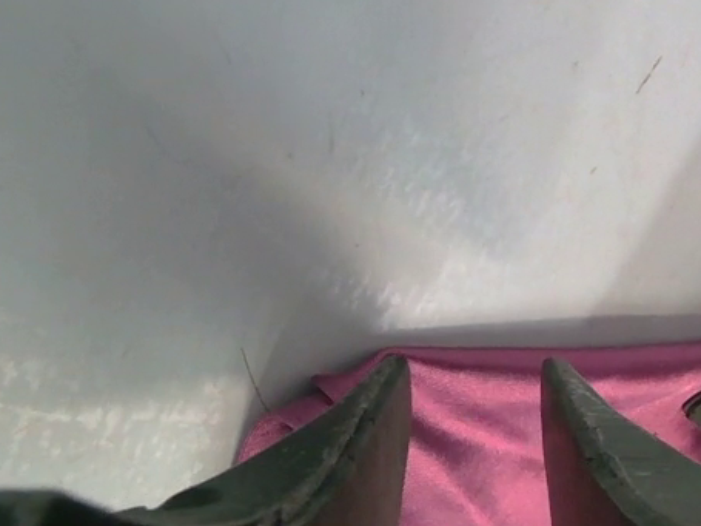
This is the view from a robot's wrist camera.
The camera is separated from the spot at (x=424, y=238) by 5.5 inches.
Of the spot at (x=103, y=85) and the spot at (x=284, y=286), the camera is closer to the spot at (x=103, y=85).
Of the spot at (x=558, y=139) and the spot at (x=375, y=458), the one with the larger depth is the spot at (x=558, y=139).
Measured from the camera, the spot at (x=85, y=338) is 4.5 inches away.
From where the picture was taken, the spot at (x=486, y=47) is about 4.7 inches away.
